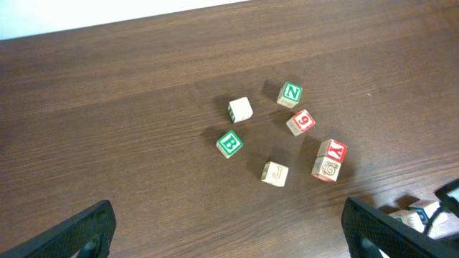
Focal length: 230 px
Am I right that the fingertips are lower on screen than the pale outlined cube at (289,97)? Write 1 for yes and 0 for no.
1
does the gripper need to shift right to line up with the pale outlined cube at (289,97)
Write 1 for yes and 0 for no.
1
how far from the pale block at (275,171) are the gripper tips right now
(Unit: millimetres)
274 mm
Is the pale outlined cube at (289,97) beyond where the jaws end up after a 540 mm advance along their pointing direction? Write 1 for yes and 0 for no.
0
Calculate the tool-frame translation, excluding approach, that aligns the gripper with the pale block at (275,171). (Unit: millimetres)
right: 68 mm, down: 144 mm
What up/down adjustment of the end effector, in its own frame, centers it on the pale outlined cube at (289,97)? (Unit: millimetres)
down: 52 mm
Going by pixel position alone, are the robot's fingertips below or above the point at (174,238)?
above
